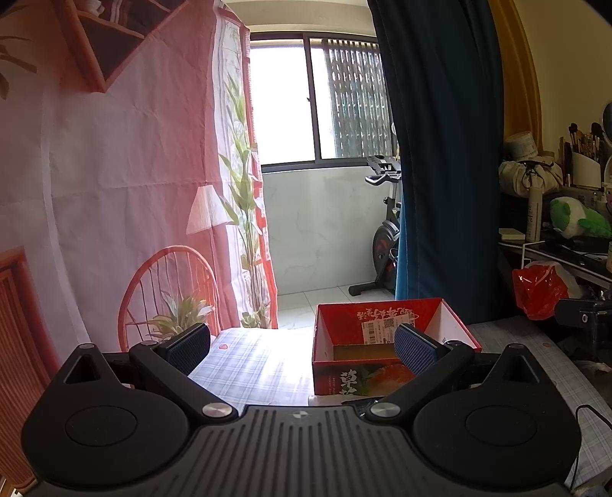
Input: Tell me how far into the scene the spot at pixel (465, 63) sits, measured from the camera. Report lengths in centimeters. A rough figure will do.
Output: about 50 cm
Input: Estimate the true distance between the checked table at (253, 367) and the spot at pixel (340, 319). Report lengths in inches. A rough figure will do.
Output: about 9 in
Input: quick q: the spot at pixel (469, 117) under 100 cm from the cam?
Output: yes
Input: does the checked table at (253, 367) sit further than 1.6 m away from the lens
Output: no
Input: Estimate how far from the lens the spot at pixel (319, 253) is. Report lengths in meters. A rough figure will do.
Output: about 2.36 m
